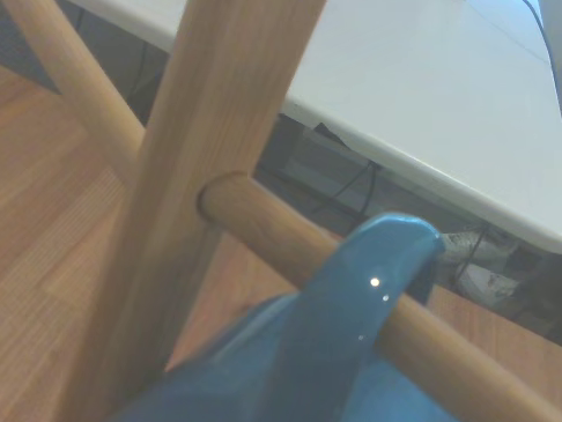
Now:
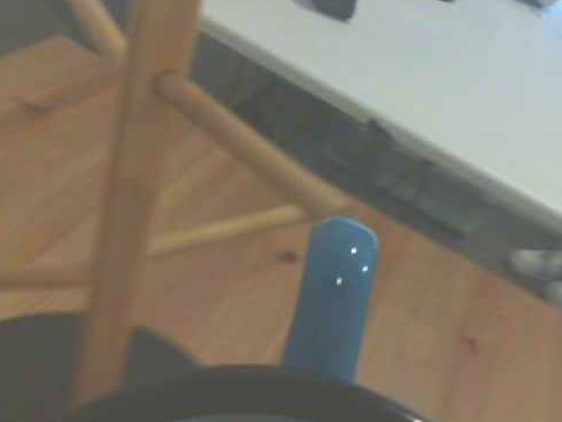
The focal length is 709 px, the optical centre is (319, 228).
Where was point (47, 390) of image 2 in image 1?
out of view
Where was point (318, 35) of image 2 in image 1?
hidden
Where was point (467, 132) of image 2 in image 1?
[420, 135]
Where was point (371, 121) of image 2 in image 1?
[320, 127]
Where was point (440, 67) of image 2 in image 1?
[379, 59]
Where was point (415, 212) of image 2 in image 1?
[327, 197]
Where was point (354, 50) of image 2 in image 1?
hidden
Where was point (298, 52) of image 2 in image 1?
hidden
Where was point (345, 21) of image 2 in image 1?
hidden
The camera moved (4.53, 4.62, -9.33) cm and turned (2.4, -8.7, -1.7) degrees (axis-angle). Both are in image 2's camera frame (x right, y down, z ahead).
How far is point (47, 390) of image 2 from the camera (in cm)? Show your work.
Match in image 1: out of view, so can't triangulate
Depth by eye ~ 34.2 cm
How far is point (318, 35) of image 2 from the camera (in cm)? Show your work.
Match in image 1: hidden, so can't triangulate
Depth by eye ~ 82.9 cm
